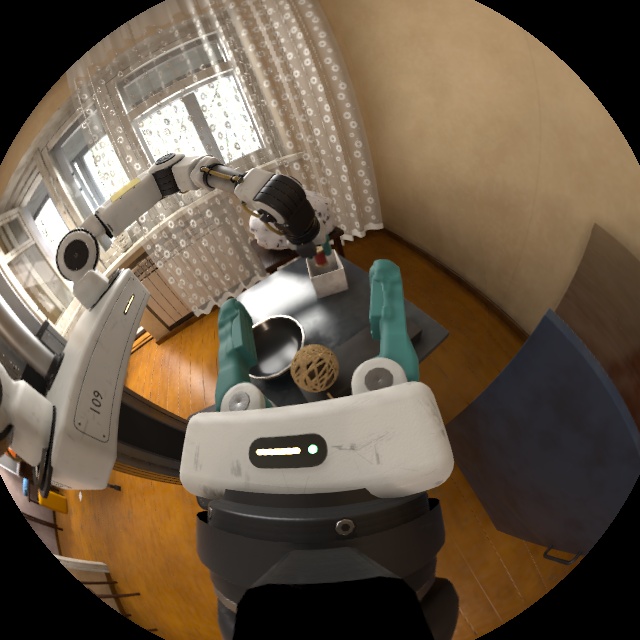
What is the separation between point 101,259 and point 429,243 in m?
2.380

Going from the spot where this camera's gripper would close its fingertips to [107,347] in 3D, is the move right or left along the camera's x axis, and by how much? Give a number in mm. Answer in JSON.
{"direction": "left", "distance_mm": 288}

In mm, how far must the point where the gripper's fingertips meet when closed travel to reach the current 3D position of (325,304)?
422

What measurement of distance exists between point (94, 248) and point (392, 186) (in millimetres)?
1529

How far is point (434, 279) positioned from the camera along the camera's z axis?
1.156m

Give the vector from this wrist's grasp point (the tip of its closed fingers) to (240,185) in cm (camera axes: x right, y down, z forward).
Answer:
(-11.5, -19.2, 14.8)

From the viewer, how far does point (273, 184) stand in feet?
0.846

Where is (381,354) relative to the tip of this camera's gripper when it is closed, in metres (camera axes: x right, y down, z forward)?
(0.030, 0.028, -0.047)

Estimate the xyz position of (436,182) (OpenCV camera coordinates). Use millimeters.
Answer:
(607, -716, 839)

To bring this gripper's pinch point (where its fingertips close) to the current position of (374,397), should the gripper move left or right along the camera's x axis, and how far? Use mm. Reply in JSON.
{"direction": "right", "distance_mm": 21}

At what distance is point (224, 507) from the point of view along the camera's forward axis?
3.0cm

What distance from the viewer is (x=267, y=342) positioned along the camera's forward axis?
1.671 ft

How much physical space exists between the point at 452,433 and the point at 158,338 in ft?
6.790

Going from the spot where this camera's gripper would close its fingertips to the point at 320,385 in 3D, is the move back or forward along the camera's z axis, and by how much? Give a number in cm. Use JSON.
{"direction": "forward", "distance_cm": 20.3}

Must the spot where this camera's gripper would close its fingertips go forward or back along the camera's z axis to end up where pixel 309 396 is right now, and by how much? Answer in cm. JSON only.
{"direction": "forward", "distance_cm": 24.7}

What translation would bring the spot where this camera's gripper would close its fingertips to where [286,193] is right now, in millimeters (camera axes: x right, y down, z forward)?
(-39, -161, 140)

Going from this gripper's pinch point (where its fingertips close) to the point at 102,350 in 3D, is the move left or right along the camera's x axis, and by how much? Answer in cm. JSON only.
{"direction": "left", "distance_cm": 28.5}

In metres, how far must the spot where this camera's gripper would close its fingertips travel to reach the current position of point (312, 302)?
0.440

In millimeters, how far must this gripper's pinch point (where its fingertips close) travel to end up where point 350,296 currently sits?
426

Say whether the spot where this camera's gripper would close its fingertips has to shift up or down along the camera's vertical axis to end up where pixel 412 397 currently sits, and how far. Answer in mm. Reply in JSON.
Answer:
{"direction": "down", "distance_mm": 33}
